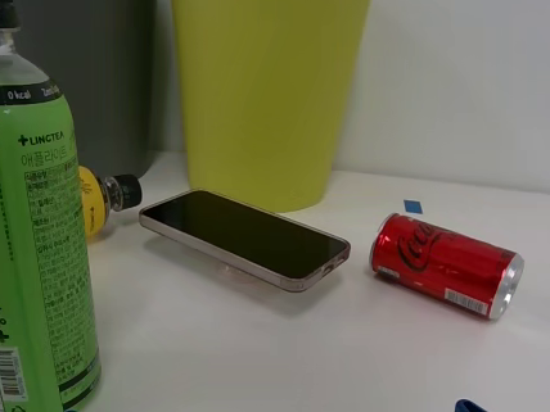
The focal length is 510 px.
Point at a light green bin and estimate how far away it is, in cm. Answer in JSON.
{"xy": [264, 75], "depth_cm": 44.8}
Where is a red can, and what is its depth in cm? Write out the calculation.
Position in the image: (447, 263)
Edges: (432, 298), (456, 233)
Apparent size = √((456 − 432)² + (298 − 233)²) = 69 px
Physical size ≈ 5.3 cm
Distance = focal length × physical size ÷ apparent size = 510 × 5.3 ÷ 69 = 39.2 cm
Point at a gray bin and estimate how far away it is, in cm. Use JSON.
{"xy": [70, 57], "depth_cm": 46.1}
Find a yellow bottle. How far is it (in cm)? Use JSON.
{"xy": [98, 199], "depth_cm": 41.7}
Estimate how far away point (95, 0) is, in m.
0.444
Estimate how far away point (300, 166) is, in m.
0.512
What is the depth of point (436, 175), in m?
0.662
